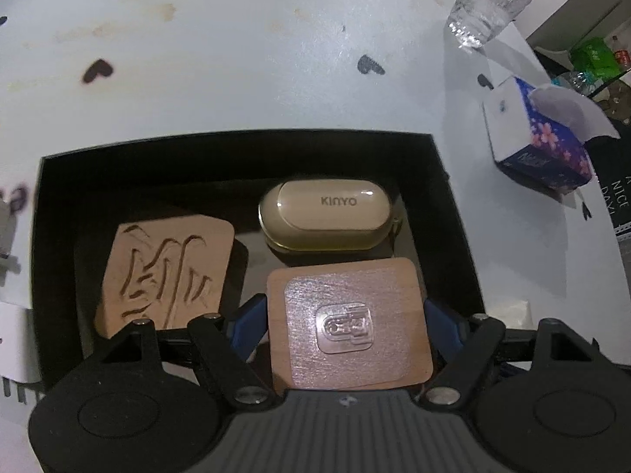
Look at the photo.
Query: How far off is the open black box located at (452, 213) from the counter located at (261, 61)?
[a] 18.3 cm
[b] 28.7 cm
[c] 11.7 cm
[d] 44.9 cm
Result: a
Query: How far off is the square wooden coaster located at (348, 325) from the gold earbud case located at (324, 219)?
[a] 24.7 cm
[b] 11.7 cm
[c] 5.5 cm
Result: c
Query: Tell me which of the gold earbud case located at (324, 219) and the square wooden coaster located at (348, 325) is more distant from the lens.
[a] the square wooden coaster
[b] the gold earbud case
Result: b
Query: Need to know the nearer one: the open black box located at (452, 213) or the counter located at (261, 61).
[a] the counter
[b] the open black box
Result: b
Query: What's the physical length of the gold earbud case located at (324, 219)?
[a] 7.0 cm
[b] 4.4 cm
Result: a
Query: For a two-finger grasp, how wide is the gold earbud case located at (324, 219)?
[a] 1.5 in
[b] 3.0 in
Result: a
